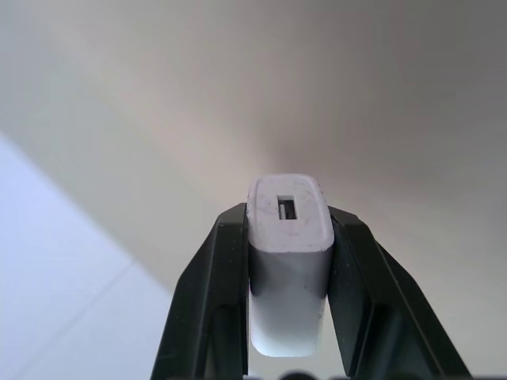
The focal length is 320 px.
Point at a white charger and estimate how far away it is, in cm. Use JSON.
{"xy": [287, 261], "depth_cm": 7.3}
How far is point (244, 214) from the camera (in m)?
0.08
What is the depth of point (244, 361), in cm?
6.5
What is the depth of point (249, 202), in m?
0.09
